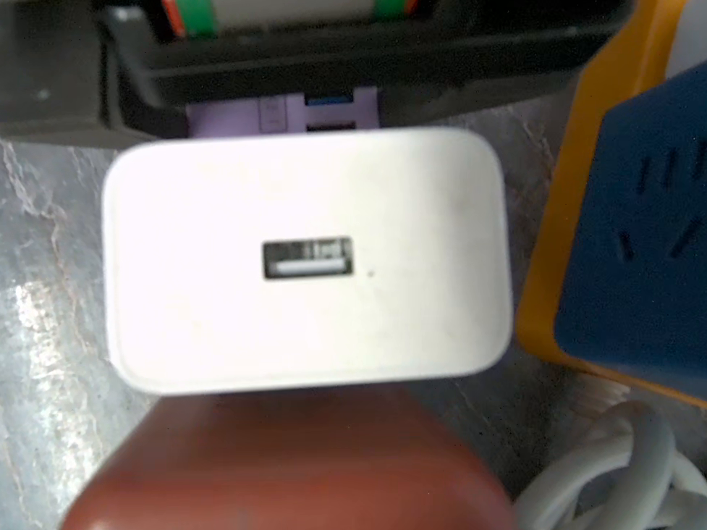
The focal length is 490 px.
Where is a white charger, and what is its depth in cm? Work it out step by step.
Position in the image: (308, 259)
Opposite edges: (104, 271), (507, 250)
Apparent size = sqrt((507 - 104)**2 + (271 - 250)**2) = 404 px
Actual size ~ 5.5 cm
Depth = focal length * actual size / apparent size = 490 * 5.5 / 404 = 6.7 cm
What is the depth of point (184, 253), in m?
0.066
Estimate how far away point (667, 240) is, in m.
0.090
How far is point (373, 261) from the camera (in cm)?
6.6
